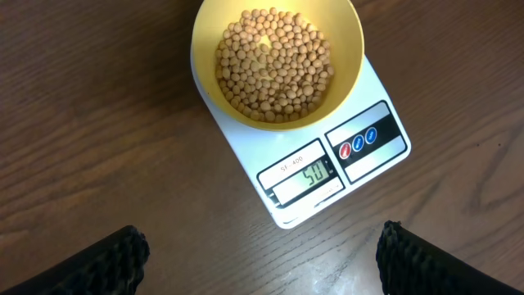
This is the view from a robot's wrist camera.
**Question:** Approach-axis distance from fingertips to the yellow bowl at (330, 13), please.
**Answer:** 17 cm forward.

**Question:** To line the hand up with the yellow bowl at (330, 13), how far left or right, and how far up or down?
**Answer:** I'd say 5 cm right and 8 cm up.

**Question:** Should the end effector go left or right so it's aligned with the white scale at (308, 164)?
**Answer:** Pretty sure it's right.

**Question:** Distance of the white scale at (308, 164) from the lens?
**Answer:** Approximately 24 cm.

